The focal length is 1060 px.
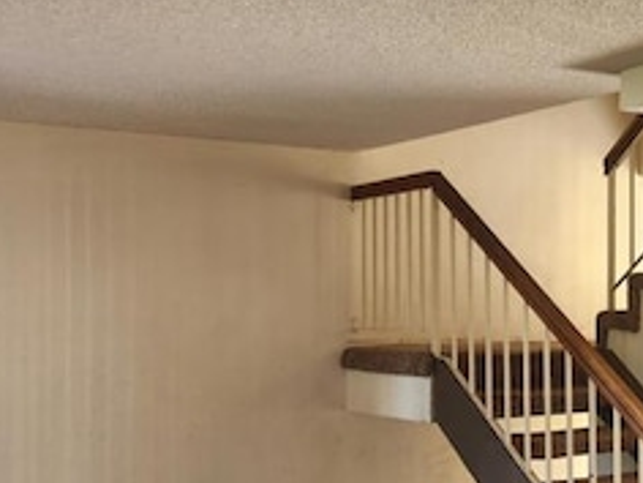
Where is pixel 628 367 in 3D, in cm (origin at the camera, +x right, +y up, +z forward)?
(138, -56, 465)

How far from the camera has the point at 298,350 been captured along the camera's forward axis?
5054 millimetres

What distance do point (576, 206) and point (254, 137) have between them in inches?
75.1

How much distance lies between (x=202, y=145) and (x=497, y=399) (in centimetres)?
176

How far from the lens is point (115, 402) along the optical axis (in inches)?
185

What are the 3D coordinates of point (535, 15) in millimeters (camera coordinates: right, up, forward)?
(528, 558, 2623)

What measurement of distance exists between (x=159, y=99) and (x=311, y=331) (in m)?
1.55

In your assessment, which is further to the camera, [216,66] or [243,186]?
[243,186]

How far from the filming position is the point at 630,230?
5.37 meters

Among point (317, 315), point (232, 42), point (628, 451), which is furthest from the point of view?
point (317, 315)

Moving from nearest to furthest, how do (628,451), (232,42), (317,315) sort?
(232,42), (628,451), (317,315)

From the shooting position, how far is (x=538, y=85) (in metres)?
3.45

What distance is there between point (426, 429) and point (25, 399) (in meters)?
1.92

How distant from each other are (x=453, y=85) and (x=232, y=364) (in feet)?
6.41

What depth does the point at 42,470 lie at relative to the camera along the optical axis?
456 centimetres

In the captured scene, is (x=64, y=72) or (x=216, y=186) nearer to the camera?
(x=64, y=72)

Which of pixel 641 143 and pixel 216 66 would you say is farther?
pixel 641 143

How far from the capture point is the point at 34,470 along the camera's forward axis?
4.55m

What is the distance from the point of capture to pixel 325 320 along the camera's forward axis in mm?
5125

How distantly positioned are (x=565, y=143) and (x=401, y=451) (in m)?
1.89

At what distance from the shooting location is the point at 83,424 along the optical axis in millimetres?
4639

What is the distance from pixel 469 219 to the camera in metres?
4.18

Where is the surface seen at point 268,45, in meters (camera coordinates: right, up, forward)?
(-0.13, 0.53, 3.04)
